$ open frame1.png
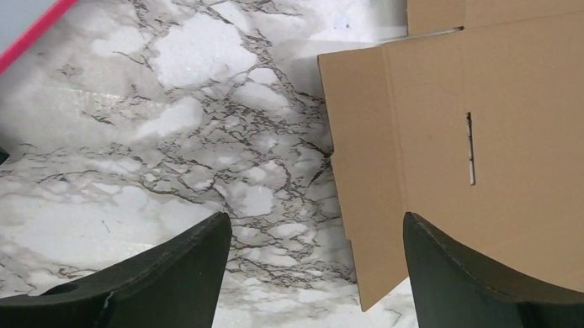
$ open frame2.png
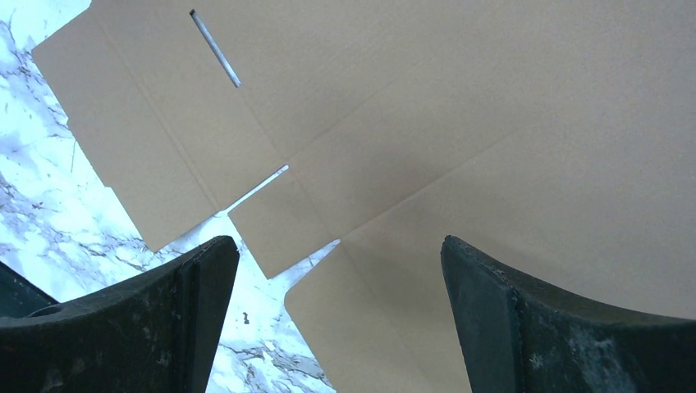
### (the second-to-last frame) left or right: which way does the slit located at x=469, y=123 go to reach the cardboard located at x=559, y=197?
right

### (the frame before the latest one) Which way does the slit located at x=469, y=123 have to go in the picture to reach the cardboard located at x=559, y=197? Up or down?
down

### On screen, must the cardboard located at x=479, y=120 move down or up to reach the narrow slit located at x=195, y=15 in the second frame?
up

